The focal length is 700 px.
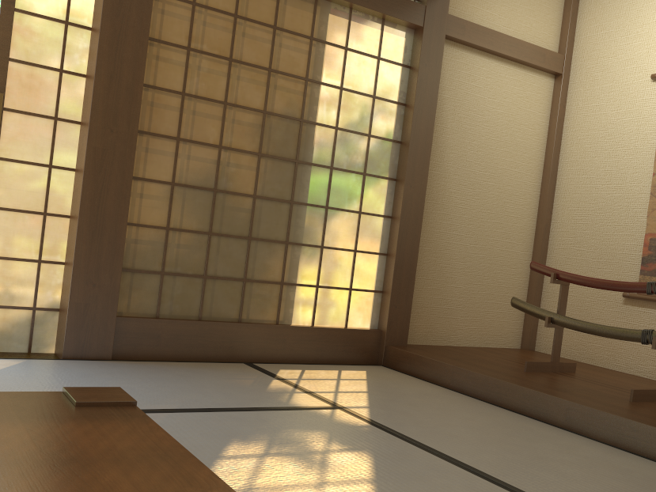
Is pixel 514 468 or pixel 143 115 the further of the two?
pixel 143 115

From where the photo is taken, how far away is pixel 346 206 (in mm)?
4495

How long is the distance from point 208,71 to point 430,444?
2.36m

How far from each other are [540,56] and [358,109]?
5.29ft

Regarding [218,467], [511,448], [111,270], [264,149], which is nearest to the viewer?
[218,467]

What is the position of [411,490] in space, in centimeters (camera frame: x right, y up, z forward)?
(26, -77, 220)

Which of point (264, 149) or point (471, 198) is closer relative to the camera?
point (264, 149)

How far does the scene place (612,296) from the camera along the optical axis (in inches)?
193

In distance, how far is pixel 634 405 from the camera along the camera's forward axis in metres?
3.53

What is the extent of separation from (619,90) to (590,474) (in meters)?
3.24

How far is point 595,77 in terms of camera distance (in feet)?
17.1

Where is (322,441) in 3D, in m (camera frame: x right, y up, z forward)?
(-0.02, -0.73, 2.62)

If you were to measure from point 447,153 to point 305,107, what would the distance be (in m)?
1.16

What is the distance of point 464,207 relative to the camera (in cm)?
501

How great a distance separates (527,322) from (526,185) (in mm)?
1034

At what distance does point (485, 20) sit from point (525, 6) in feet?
1.38

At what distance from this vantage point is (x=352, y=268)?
179 inches

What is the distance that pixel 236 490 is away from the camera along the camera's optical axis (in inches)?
78.7

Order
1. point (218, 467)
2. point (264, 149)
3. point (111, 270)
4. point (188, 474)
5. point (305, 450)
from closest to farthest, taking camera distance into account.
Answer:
point (188, 474) < point (218, 467) < point (305, 450) < point (111, 270) < point (264, 149)

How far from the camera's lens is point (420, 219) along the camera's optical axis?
4707 millimetres

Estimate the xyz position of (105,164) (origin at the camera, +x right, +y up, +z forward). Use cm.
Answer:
(-114, 42, 356)

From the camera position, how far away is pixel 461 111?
194 inches

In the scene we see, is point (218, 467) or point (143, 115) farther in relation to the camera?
point (143, 115)
